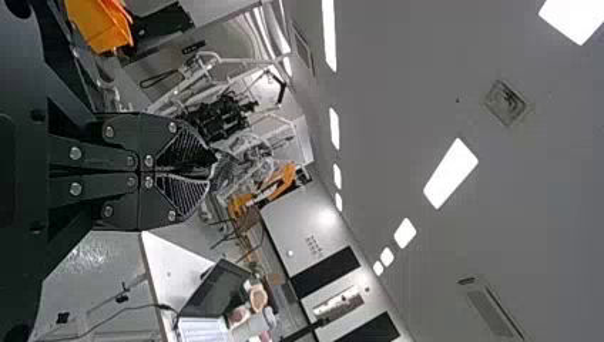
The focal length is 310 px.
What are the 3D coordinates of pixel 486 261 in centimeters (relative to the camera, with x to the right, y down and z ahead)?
(190.5, 97.7, 325.8)

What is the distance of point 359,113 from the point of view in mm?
4665

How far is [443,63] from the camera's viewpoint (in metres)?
2.423

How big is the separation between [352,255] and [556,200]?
7241mm

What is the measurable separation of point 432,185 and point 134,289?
2950mm

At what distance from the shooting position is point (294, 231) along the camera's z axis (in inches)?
342.65

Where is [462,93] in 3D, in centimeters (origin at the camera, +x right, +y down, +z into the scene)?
(120.7, -59.2, 239.0)

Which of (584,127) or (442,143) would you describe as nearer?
(584,127)

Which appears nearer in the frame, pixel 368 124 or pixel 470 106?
pixel 470 106

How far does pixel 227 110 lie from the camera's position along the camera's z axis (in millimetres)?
3211

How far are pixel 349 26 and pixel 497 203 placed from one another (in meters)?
2.494

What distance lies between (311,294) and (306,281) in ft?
1.237

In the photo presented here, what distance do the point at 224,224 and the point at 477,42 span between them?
4.495 metres

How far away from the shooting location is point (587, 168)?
1.730 metres

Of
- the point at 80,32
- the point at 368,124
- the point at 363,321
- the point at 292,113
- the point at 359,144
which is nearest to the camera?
the point at 80,32

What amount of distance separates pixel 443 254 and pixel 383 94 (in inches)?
91.40

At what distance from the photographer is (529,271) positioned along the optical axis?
8.707 feet

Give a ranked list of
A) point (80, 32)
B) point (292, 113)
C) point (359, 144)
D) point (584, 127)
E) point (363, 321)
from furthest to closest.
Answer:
point (363, 321) → point (292, 113) → point (359, 144) → point (584, 127) → point (80, 32)

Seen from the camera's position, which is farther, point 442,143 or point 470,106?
point 442,143

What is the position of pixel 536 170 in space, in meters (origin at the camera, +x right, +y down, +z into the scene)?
(1.550, 0.005, 2.071)

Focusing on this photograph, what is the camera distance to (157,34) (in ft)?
15.556

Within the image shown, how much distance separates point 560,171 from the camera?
6.227ft

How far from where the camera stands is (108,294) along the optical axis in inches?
73.87
